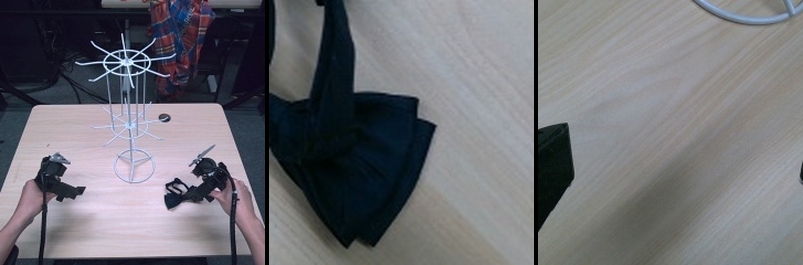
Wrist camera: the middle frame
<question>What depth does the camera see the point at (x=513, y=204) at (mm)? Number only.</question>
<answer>169</answer>
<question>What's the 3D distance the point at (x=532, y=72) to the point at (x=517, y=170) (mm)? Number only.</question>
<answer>38</answer>
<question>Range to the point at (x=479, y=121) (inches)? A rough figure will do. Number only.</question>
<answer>7</answer>
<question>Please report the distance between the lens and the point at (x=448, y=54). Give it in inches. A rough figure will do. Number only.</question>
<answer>6</answer>
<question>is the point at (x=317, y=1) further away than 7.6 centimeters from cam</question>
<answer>Yes.</answer>
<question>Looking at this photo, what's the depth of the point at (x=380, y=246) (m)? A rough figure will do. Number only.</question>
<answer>0.16</answer>
